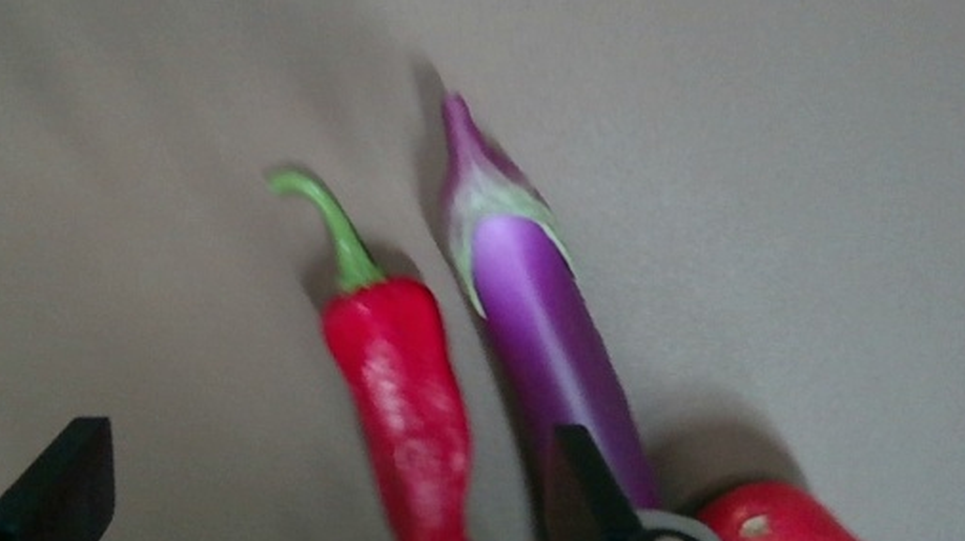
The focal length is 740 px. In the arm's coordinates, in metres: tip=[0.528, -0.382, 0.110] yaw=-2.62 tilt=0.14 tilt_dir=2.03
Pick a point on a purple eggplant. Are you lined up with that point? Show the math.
Purple eggplant: pixel (510, 256)
Where the gripper would land: (349, 311)
Offset right in the image ≈ 0.053 m
Offset up in the image ≈ 0.022 m
Image right, in the arm's axes = (cos(yaw), sin(yaw)) = (cos(-2.62), sin(-2.62)) = (-0.867, -0.498)
Image up, in the arm's axes = (-sin(yaw), cos(yaw)) = (0.498, -0.867)
Move = offset right × image right + offset up × image up = 0.053 × (-0.867, -0.498) + 0.022 × (0.498, -0.867) = (-0.035, -0.045) m
New position = tip + move = (0.528, -0.382) + (-0.035, -0.045) = (0.493, -0.427) m
Distance to move = √((-0.035)² + (-0.045)²) = 0.057 m
Lined up (within 0.02 m)? 0.057 ≥ 0.02, so no
